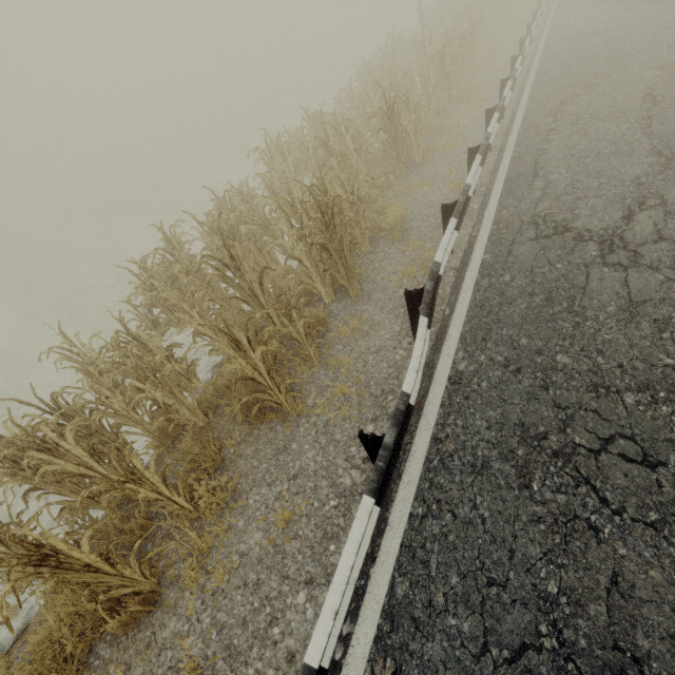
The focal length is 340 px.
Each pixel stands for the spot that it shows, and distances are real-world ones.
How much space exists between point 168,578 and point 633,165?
8.82 m

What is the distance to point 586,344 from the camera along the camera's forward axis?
3.69 metres

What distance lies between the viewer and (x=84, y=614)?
3.30m

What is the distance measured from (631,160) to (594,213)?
5.37 feet

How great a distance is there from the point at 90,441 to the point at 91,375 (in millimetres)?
1792

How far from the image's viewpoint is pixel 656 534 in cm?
249

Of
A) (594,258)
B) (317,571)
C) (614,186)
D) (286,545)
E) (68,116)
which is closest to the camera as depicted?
(317,571)

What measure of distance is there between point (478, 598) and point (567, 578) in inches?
26.2

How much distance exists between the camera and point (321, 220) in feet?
15.5

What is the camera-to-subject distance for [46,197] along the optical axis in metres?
27.0

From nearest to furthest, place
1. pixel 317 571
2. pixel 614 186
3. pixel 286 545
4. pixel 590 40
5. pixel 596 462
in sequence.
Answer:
1. pixel 596 462
2. pixel 317 571
3. pixel 286 545
4. pixel 614 186
5. pixel 590 40

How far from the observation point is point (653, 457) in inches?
111

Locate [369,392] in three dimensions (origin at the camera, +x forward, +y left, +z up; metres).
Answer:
(4.40, -0.42, -0.72)

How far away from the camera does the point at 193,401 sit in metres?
4.73

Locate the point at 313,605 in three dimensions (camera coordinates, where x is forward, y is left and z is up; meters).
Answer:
(3.01, 0.21, -2.40)

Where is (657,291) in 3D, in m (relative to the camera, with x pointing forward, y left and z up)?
(3.84, -3.64, 0.52)

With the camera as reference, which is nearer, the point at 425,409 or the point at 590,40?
the point at 425,409

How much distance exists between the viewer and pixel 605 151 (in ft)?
20.1

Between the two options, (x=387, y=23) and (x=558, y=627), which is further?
(x=387, y=23)

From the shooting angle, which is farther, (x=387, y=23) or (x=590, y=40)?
(x=387, y=23)

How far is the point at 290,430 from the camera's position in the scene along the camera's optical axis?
4371mm
